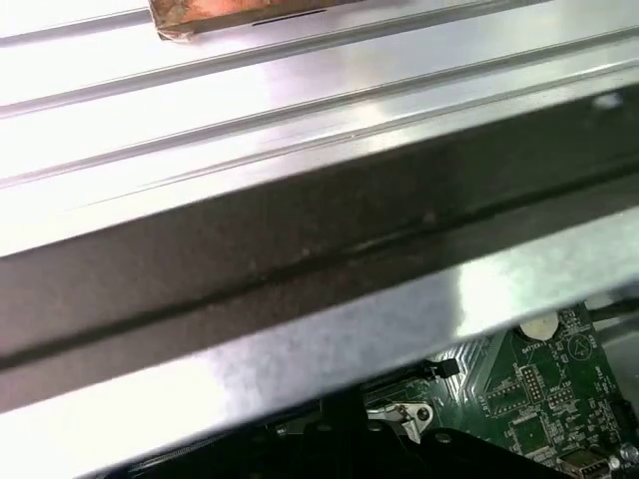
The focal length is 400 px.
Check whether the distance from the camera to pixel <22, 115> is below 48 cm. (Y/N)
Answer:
Y
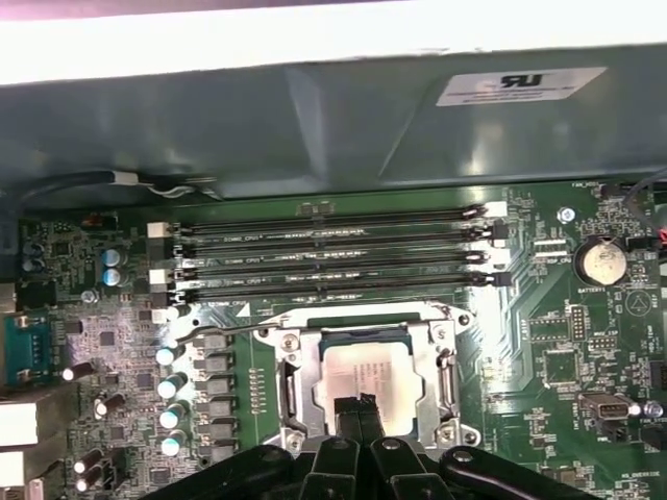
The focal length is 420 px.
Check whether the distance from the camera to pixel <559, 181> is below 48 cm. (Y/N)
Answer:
Y
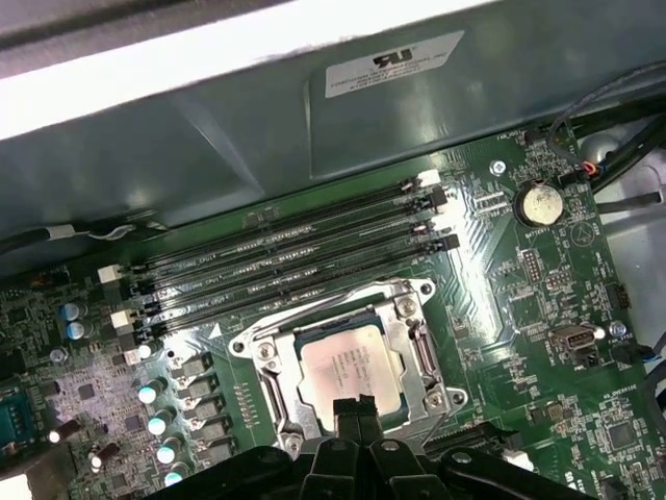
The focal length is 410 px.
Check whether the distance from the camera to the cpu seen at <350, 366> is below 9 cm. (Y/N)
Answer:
N
